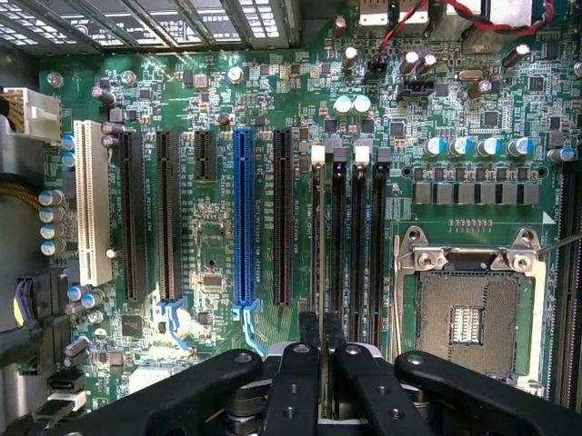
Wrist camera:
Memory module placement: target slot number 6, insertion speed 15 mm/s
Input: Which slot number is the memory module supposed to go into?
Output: The memory module should go into slot number 6.
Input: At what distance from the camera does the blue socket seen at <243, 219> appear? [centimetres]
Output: about 18.3 centimetres
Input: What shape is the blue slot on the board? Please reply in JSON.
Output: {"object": "blue slot", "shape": "long, narrow rectangle"}
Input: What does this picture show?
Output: A black robotic gripper is holding something thin over a green computer motherboard.
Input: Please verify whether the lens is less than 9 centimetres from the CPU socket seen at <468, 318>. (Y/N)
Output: N
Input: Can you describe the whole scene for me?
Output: The view looks down on a green circuit board inside a metal computer case, with rows of long slots and many small electronic components. A processor socket with a metal frame sits on the right side. A black gripper reaches in from the bottom, with its fingers near the middle of the board.
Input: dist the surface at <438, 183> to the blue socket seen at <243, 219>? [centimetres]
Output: about 10.0 centimetres
